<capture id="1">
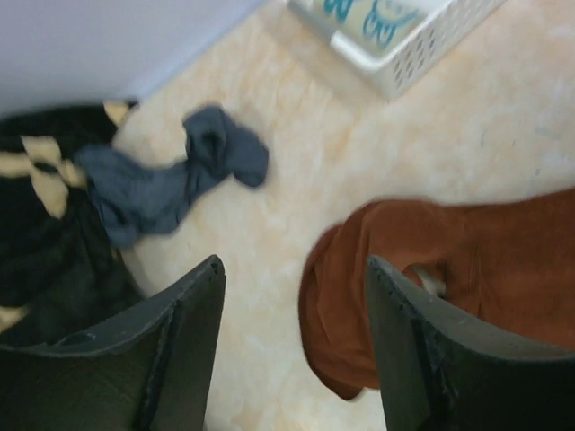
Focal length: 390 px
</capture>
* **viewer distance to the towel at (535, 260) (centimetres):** 33.6
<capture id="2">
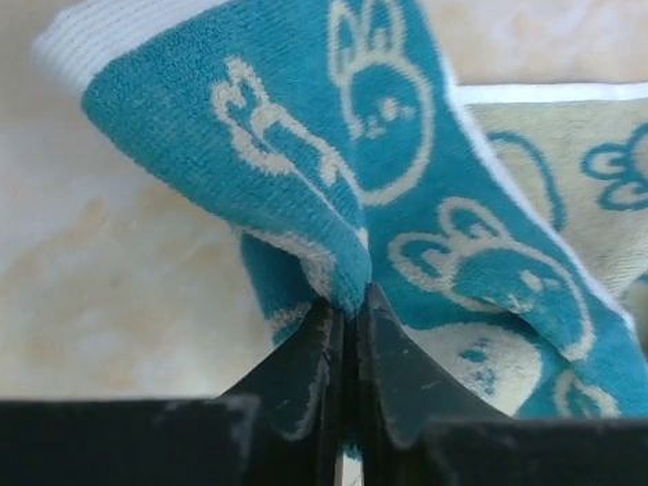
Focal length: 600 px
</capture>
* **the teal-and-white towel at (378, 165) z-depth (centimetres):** 19.1
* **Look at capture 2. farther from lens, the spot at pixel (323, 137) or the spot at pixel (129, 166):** spot at pixel (129, 166)
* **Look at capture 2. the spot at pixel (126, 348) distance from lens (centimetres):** 18.4
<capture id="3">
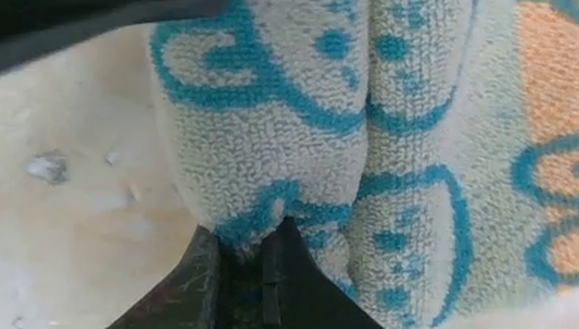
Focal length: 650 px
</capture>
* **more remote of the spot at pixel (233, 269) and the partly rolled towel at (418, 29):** partly rolled towel at (418, 29)
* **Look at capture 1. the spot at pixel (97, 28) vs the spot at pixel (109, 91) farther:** spot at pixel (109, 91)
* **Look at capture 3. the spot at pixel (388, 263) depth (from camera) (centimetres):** 15.0
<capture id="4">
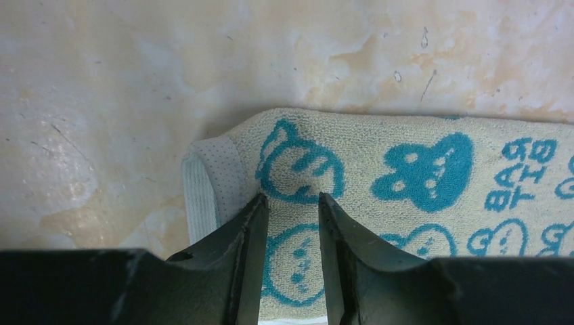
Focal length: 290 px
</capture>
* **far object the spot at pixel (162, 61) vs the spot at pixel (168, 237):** spot at pixel (168, 237)
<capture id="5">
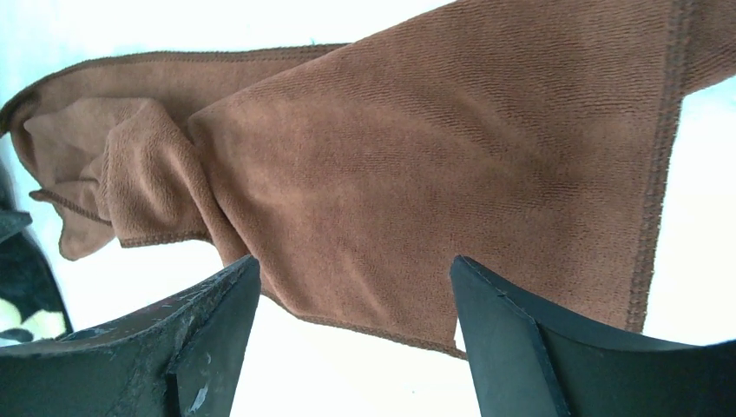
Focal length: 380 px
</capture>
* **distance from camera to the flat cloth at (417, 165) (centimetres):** 18.8
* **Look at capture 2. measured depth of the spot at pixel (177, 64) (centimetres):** 12.8
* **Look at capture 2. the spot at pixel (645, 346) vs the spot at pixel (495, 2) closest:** spot at pixel (495, 2)
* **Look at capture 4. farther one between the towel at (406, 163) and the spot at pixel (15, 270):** towel at (406, 163)
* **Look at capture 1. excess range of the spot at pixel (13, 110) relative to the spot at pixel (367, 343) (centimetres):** 18.4
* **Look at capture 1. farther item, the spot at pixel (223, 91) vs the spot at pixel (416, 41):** spot at pixel (223, 91)
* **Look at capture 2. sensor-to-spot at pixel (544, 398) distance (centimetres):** 17.9
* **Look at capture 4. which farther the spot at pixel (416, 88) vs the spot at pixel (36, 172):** spot at pixel (416, 88)
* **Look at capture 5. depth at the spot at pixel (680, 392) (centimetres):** 4.8
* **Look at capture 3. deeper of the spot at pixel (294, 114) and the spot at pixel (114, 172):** spot at pixel (114, 172)
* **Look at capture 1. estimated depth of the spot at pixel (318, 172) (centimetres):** 44.5
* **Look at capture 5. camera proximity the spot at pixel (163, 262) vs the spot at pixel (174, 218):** spot at pixel (174, 218)
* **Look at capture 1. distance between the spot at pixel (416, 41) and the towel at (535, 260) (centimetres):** 22.7
